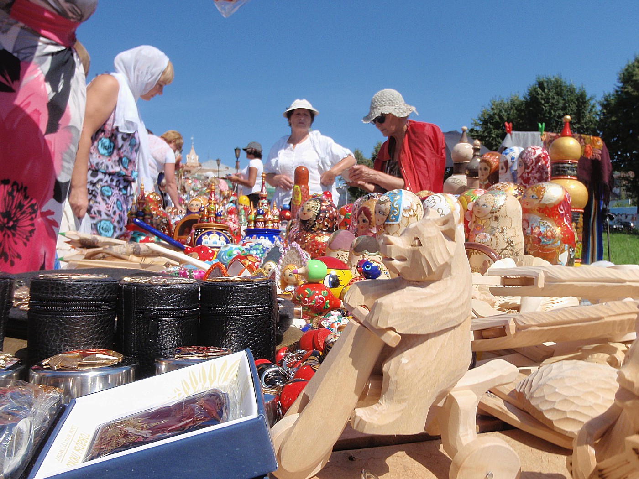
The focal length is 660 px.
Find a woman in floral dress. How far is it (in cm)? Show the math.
Location: (117, 139)
Edges: (94, 233), (140, 47)
Apparent size = √((140 − 94)² + (233 − 47)²) = 192 px
Actual size ≈ 97.6 cm
Distance from the camera = focal length × actual size ÷ apparent size = 660 × 97.6 ÷ 192 = 335.5 cm
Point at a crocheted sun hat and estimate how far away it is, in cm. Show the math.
Location: (388, 105)
Edges: (362, 119), (414, 106)
Apparent size = √((414 − 362)² + (119 − 106)²) = 54 px
Actual size ≈ 28.0 cm
Distance from the camera = focal length × actual size ÷ apparent size = 660 × 28.0 ÷ 54 = 342.2 cm
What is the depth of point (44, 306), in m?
1.765
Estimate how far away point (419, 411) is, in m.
1.542
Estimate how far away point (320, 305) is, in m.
2.572
